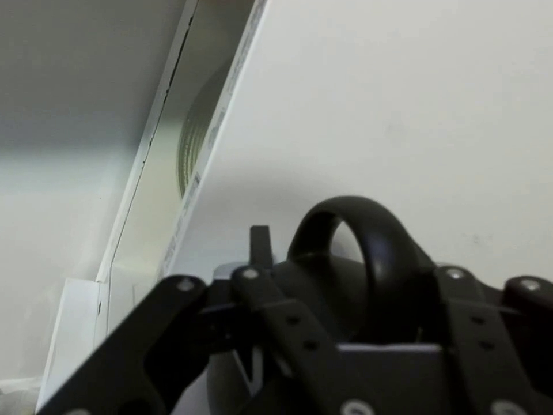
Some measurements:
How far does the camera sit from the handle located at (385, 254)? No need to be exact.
approximately 0.14 m
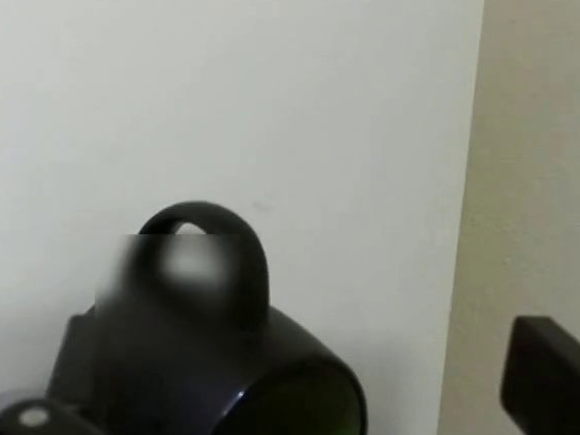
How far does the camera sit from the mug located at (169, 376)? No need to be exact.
approximately 0.26 m
